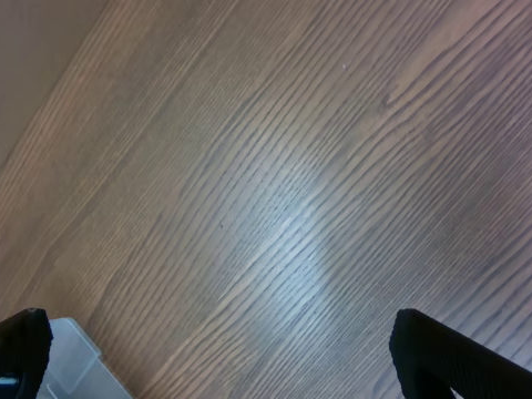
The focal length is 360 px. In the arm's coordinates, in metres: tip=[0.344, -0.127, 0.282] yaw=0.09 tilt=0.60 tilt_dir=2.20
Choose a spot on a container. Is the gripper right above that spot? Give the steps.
Container: at (80, 360)
Where the gripper would land: (310, 254)
Offset right in the image ≈ -0.281 m
Offset up in the image ≈ -0.142 m
Image right, in the arm's axes = (cos(yaw), sin(yaw)) = (cos(0.09), sin(0.09)) = (0.996, 0.090)
Image up, in the arm's axes = (-sin(yaw), cos(yaw)) = (-0.090, 0.996)
Move = offset right × image right + offset up × image up = -0.281 × (0.996, 0.090) + (-0.142) × (-0.090, 0.996) = (-0.267, -0.167) m
Goal = tip + move = (0.344, -0.127) + (-0.267, -0.167) = (0.077, -0.294) m
Distance to move = √((-0.267)² + (-0.167)²) = 0.315 m
Lined up (within 0.02 m)? 0.315 ≥ 0.02, so no
